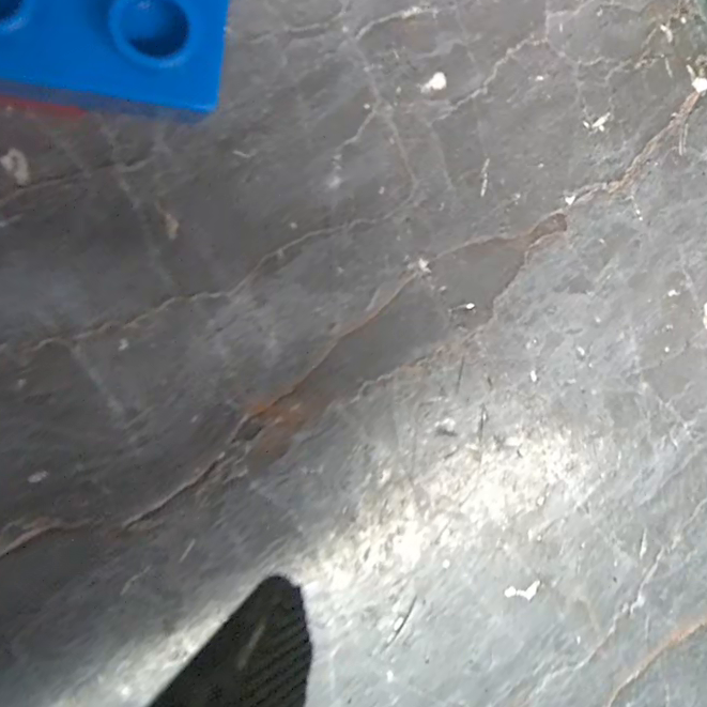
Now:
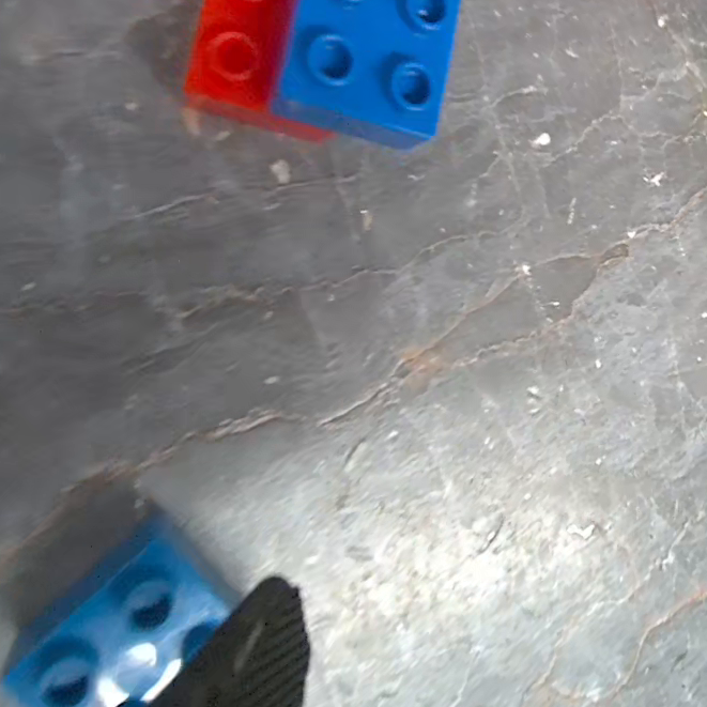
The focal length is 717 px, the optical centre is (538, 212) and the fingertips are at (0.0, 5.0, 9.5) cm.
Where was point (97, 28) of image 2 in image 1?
out of view
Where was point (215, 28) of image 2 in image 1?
out of view
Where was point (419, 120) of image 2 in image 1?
[178, 79]
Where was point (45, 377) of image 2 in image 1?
out of view
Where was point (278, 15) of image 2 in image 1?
out of view
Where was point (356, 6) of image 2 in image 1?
out of view
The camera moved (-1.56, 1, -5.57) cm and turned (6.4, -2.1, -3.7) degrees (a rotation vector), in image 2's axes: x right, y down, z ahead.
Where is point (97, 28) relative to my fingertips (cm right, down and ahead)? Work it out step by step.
Same point in image 1: out of view, so can't triangulate
Estimated depth ≈ 15.4 cm
Right of the camera ≈ -9.5 cm
Down from the camera ≈ -3.7 cm
From the fingertips = (right, down, depth) − fingertips = (-9.5, -3.7, 15.4) − (0.0, 5.0, 9.5) = (-9.5, -8.7, 5.9) cm
Between the fingers? no
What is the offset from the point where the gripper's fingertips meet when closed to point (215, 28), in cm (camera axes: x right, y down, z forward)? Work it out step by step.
Same point in image 1: out of view, so can't triangulate
Estimated depth ≈ 14.7 cm
Right of the camera ≈ -6.6 cm
Down from the camera ≈ -3.5 cm
From the fingertips = (right, down, depth) − fingertips = (-6.6, -3.5, 14.7) − (0.0, 5.0, 9.5) = (-6.6, -8.5, 5.2) cm
Between the fingers? no
